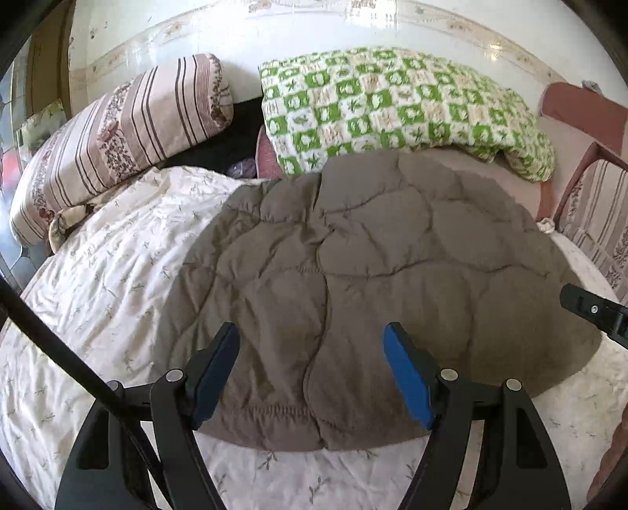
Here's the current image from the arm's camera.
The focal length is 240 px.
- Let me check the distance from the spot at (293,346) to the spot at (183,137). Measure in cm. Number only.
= 48.8
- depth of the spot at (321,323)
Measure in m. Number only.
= 0.162
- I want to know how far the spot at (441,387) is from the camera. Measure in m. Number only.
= 0.061
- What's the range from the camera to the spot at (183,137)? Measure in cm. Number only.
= 41.0
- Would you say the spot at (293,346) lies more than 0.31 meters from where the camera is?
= No
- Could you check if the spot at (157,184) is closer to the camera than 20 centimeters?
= No
